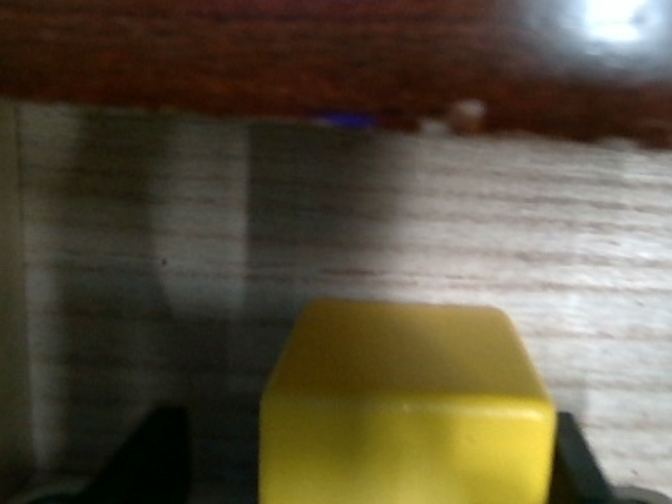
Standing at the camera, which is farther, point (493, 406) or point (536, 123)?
point (493, 406)

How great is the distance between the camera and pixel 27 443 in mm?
168

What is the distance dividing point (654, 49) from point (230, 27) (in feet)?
0.130

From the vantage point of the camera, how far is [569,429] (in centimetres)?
13.6

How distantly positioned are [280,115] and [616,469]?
142 millimetres

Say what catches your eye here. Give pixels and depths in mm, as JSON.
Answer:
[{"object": "yellow block", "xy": [401, 444], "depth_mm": 111}]

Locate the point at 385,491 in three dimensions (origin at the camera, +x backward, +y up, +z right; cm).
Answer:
(-11.3, -4.1, 0.9)

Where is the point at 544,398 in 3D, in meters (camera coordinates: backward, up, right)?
(-0.111, -0.026, 0.036)

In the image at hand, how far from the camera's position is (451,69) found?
0.058 meters

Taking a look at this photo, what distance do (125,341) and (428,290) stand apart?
7.3cm

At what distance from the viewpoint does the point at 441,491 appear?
0.112 metres

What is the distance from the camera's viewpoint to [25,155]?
0.154 m

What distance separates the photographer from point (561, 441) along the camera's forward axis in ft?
0.428

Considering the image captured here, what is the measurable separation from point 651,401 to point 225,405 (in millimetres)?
105

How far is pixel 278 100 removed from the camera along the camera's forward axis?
2.38 inches

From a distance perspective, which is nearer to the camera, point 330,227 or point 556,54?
point 556,54

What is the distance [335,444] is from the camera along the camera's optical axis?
11.1 centimetres

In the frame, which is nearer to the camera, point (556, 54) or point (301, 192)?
point (556, 54)
